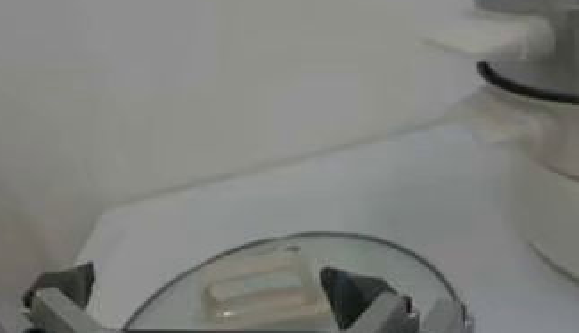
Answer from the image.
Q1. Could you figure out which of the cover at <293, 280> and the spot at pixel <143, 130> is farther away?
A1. spot at pixel <143, 130>

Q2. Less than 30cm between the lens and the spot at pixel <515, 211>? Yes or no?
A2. No.

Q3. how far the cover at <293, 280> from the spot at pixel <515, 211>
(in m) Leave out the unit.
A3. 0.191

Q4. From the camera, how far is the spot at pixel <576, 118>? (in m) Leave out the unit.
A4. 0.380

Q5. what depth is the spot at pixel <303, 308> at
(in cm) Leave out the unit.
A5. 44.4

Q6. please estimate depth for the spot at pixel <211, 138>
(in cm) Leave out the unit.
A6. 76.5

